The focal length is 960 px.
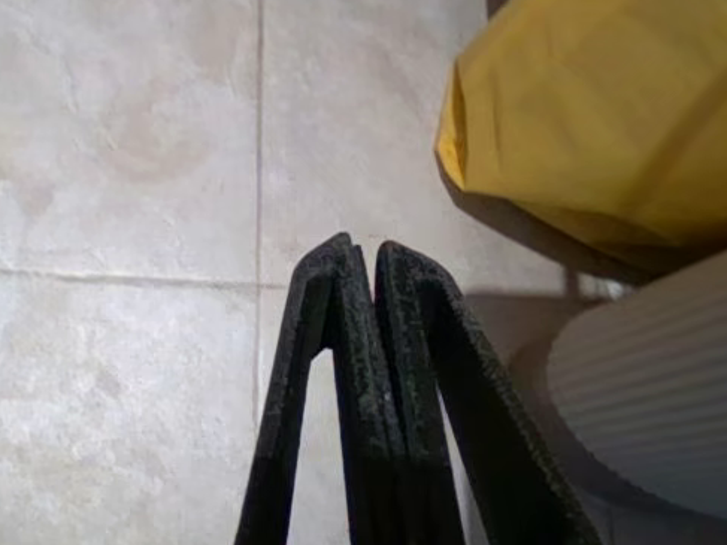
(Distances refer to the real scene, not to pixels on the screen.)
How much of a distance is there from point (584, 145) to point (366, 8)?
25.8cm

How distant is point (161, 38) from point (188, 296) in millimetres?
225

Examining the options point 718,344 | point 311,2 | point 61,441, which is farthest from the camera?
point 311,2

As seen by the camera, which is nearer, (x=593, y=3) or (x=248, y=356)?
(x=593, y=3)

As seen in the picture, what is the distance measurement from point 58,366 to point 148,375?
7.0 cm

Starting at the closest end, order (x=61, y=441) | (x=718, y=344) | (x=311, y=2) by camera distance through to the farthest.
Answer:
1. (x=718, y=344)
2. (x=61, y=441)
3. (x=311, y=2)

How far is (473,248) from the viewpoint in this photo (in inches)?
33.43

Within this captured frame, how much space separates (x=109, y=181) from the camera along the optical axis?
0.780 m

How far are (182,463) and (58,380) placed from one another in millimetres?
117

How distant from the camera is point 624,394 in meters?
0.661

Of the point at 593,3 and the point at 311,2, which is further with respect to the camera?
the point at 311,2

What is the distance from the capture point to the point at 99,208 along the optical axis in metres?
0.772

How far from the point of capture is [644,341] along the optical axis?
64.1cm

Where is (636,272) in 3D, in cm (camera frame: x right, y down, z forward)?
(24.9, 0.1, 90.4)

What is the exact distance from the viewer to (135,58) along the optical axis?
808 mm

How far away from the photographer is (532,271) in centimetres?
86.1

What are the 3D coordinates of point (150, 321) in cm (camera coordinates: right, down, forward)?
(-17.3, 4.0, 76.1)

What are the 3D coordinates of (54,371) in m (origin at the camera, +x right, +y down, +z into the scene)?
(-0.242, 0.077, 0.733)

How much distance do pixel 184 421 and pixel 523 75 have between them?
1.224ft

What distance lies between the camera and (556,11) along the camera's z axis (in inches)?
27.39

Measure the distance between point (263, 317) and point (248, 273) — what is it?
0.038 metres

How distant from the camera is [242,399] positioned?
76.5cm

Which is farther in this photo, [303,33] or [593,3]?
[303,33]
